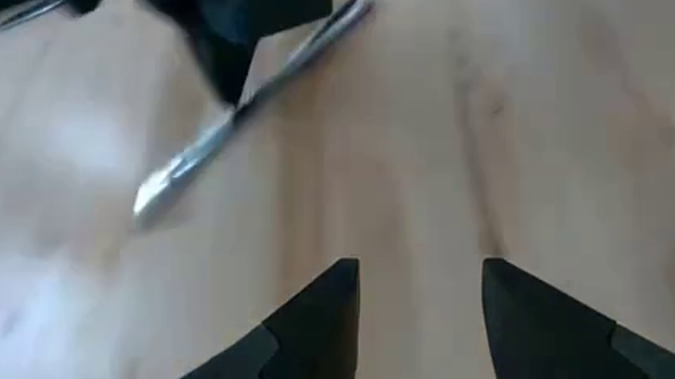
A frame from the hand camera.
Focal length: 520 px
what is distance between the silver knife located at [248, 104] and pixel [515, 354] 0.296 metres
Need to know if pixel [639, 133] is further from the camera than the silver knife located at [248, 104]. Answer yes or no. no
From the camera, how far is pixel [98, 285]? 0.313 metres
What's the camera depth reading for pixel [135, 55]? 0.435 metres
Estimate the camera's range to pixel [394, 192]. 0.275 metres
